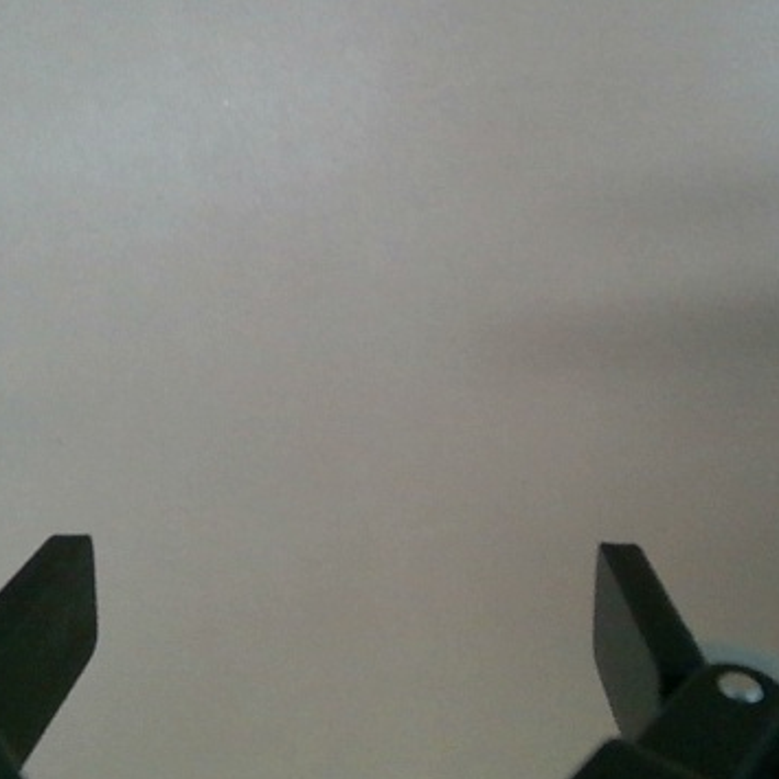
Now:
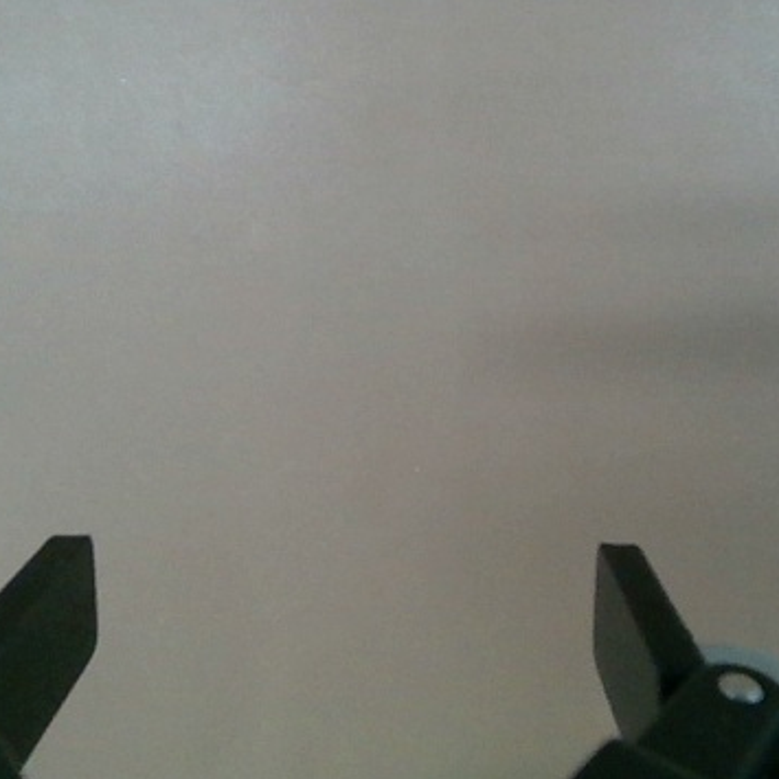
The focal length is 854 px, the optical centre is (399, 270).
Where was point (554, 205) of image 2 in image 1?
[689, 203]
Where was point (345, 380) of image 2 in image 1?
[473, 403]
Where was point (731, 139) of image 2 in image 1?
out of view
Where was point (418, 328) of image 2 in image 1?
[548, 343]
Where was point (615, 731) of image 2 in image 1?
on the gripper
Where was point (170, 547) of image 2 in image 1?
[296, 587]
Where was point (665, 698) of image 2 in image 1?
on the gripper
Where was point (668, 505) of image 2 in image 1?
out of view
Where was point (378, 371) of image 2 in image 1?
[508, 392]
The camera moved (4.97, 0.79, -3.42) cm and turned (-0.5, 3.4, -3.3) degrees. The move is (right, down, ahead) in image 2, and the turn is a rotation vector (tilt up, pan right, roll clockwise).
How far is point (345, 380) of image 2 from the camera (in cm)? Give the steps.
Match in image 1: (473, 403)
Lens distortion: small
Without the rotation = (473, 403) rotated by (0.5, -3.4, 3.3) degrees = (415, 398)
Parallax in x = 415 - 345 = 70 px
Pixels from centre = 415 - 399 = 16 px
Depth = (focal length * move right - pixels from centre * move ahead) / parallax = (854 * 4.97 - 16 * (-3.42)) / 70 = (4244.38 - (-54.72)) / 70 = 4299.1 / 70 = 61.4 cm
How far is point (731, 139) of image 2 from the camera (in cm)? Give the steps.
Match in image 1: out of view, so can't triangulate
Estimated depth ≈ 58.6 cm
